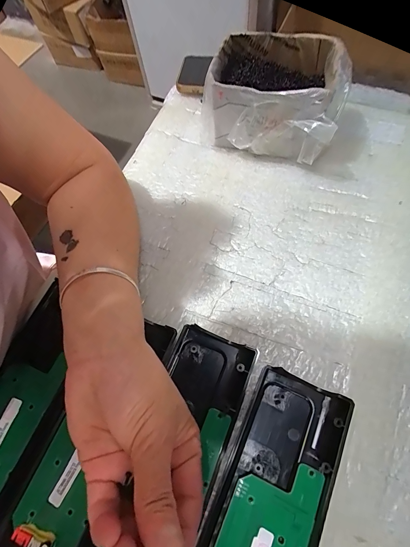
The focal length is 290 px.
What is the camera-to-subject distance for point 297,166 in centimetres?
33.6

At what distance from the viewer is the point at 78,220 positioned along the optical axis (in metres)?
0.237

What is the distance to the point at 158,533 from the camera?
5.10 inches

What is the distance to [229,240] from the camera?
302mm

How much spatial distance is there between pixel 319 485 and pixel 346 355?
9.8 cm

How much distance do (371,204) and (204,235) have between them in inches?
6.99

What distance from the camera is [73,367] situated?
178 millimetres

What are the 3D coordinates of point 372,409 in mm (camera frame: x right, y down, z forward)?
(131, 106, 231)

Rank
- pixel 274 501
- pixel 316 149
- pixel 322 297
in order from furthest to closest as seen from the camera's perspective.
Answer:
pixel 316 149 → pixel 322 297 → pixel 274 501

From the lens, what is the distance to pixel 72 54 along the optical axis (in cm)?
159.6

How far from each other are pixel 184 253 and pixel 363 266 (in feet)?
0.570

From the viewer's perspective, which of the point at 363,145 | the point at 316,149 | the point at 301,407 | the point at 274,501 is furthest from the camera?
the point at 363,145

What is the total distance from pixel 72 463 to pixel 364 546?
0.702 feet

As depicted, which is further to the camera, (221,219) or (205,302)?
(221,219)

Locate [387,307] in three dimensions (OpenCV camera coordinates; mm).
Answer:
(164, 31, 264)

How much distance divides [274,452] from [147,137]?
36.6 centimetres

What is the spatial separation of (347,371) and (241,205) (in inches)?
7.39

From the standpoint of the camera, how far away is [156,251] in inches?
12.03

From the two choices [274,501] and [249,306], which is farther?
[249,306]

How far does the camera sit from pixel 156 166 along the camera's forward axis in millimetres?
348

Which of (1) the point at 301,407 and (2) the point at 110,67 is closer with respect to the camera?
(1) the point at 301,407

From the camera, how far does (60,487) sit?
217 millimetres

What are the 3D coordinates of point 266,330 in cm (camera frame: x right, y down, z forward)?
(5.5, 5.1, 26.3)
